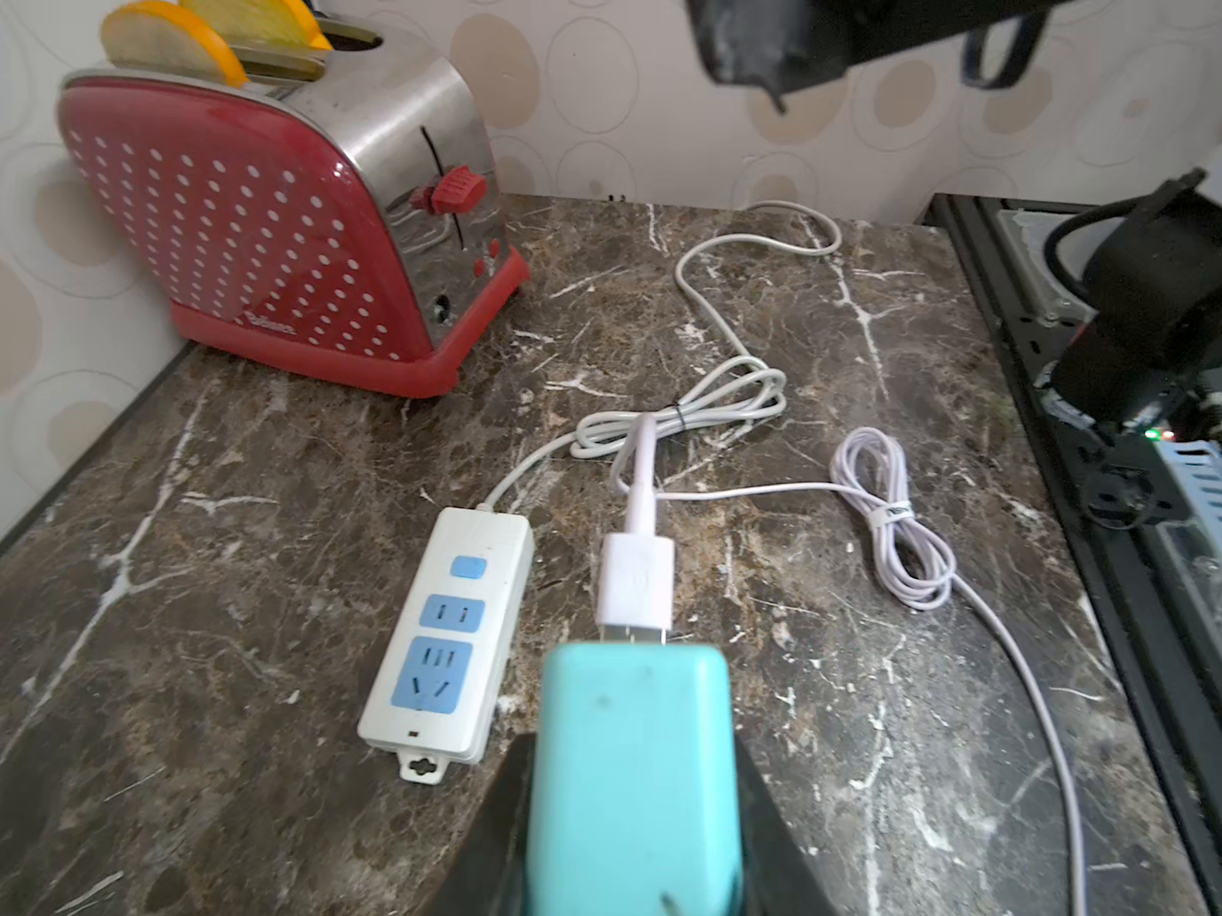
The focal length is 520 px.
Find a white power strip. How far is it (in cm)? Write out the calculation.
Position in the image: (432, 700)
Endpoints: (395, 630), (506, 658)
Size in pixels = √((506 - 395)² + (658 - 630)²) = 114 px
True size ≈ 6.2 cm
Distance from the camera = focal length × true size / size in pixels = 520 × 6.2 / 114 = 28.3 cm
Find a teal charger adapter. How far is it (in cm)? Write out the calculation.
Position in the image: (633, 813)
Endpoints: (532, 784), (736, 784)
Size in pixels = 736 - 532 = 204 px
True size ≈ 2.6 cm
Distance from the camera = focal length × true size / size in pixels = 520 × 2.6 / 204 = 6.6 cm
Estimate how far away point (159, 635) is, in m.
0.32
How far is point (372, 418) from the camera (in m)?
0.41
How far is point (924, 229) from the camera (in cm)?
56.8
